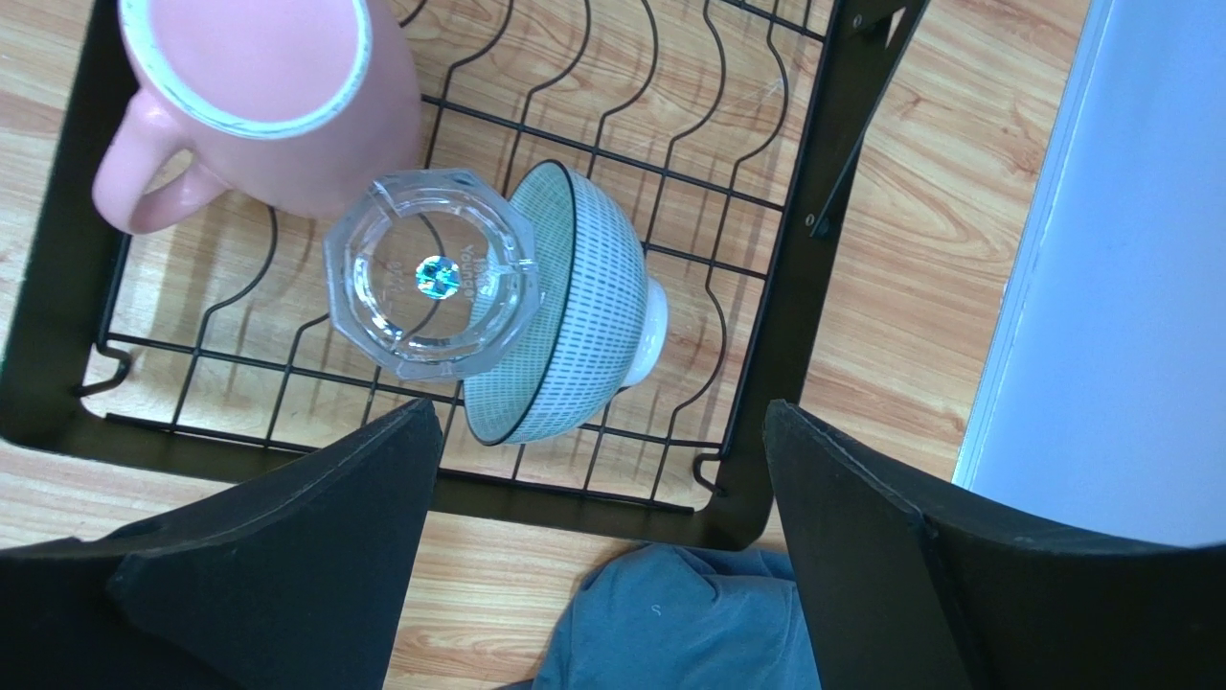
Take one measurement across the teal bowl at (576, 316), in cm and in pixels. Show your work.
Physical span ≈ 8.8 cm
Edge pixels: (545, 438), (607, 195)
Span in the image = √((607 - 545)² + (438 - 195)²) = 251 px
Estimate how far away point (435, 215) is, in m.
0.188
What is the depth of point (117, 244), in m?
0.233
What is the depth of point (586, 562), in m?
0.328
